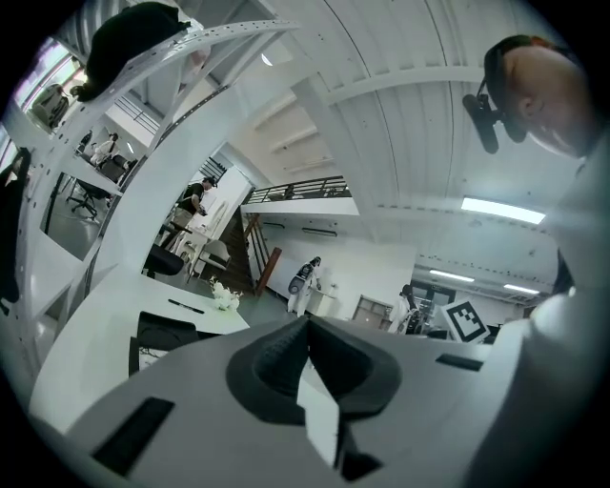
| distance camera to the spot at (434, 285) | 4.0 metres. |
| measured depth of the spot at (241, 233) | 4.6 metres. |
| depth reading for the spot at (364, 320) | 2.8 metres. |
